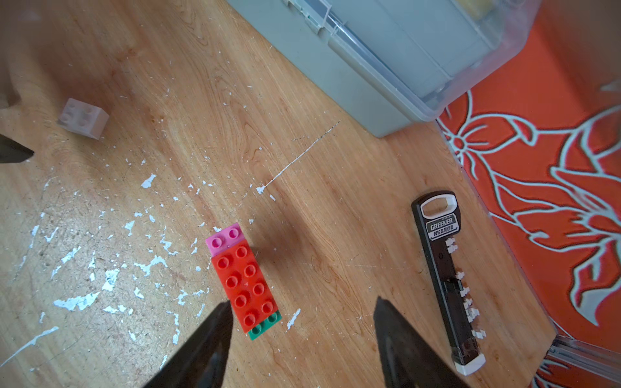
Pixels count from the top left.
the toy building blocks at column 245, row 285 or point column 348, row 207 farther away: point column 348, row 207
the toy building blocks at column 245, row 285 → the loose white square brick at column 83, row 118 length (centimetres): 26.6
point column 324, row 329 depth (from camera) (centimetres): 30.8
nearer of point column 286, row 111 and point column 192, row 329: point column 192, row 329
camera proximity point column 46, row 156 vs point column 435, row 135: point column 46, row 156
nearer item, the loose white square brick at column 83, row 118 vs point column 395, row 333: point column 395, row 333
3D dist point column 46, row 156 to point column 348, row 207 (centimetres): 38.6
